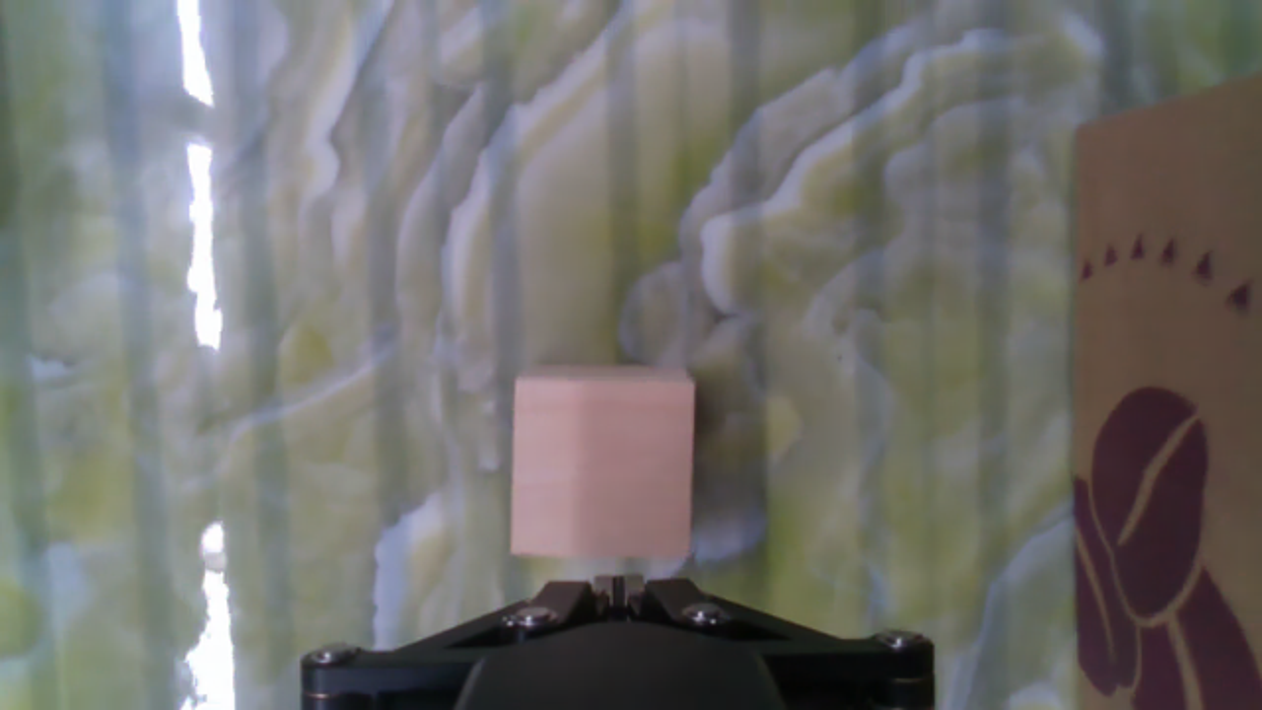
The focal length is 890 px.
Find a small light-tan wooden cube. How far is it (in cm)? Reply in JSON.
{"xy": [602, 417], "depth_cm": 24.6}
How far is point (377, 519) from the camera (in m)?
0.297
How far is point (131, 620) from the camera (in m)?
0.299
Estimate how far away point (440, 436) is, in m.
0.295
